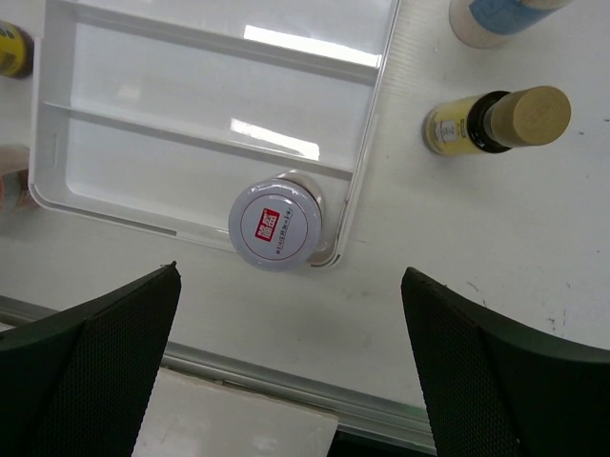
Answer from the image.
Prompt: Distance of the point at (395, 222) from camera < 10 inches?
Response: no

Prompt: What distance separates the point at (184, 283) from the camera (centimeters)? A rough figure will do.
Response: around 37 centimeters

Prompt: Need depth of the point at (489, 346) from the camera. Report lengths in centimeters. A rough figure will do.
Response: around 8 centimeters

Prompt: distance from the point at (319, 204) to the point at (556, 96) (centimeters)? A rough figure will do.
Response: around 17 centimeters

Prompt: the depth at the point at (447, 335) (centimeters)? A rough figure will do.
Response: around 10 centimeters

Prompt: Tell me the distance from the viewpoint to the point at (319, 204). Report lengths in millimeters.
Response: around 303 millimeters

